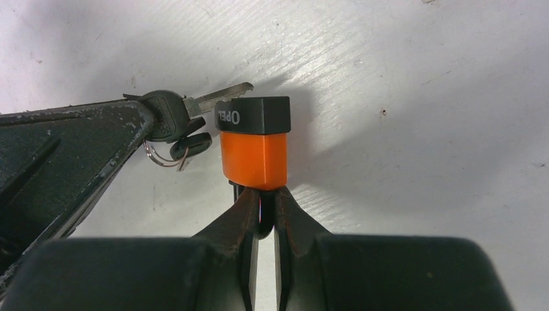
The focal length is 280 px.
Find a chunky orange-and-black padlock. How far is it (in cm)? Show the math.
Position in the image: (252, 118)
Edge pixels: (251, 97), (254, 187)
Apparent size = √((254 - 251)² + (187 - 97)²) = 90 px
True size ≈ 4.1 cm
Depth = focal length × true size / apparent size = 280 × 4.1 / 90 = 12.8 cm
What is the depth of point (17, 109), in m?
0.225
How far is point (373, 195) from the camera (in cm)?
14.8
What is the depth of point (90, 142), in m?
0.113
